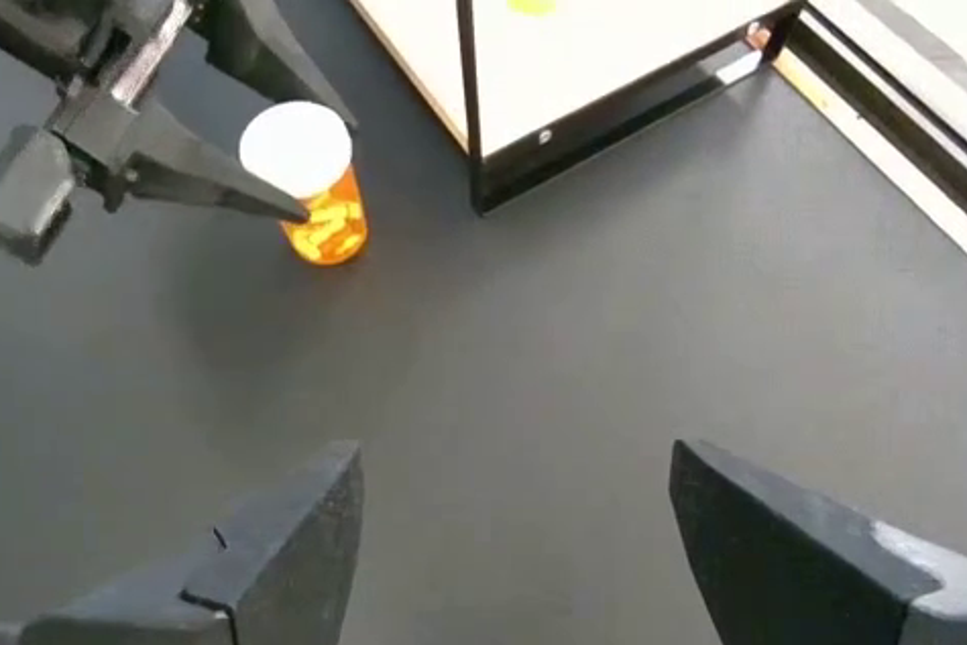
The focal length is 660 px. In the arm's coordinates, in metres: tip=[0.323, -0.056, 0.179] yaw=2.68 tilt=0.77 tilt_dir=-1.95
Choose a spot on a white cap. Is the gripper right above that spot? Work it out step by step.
White cap: at (296, 143)
Going straight down, the gripper lands at: (533, 577)
Error right in the picture ≈ -0.096 m
Error up in the picture ≈ 0.170 m
Picture right, in the arm's axes = (cos(yaw), sin(yaw)) = (cos(2.68), sin(2.68)) = (-0.895, 0.445)
Picture up, in the arm's axes = (-sin(yaw), cos(yaw)) = (-0.445, -0.895)
Move = error right × picture right + error up × picture up = -0.096 × (-0.895, 0.445) + 0.170 × (-0.445, -0.895) = (0.010, -0.195) m
Goal = tip + move = (0.323, -0.056) + (0.010, -0.195) = (0.333, -0.251) m
Length of the move = √(0.010² + (-0.195)²) = 0.195 m
Lined up (within 0.02 m)? 0.195 ≥ 0.02, so no
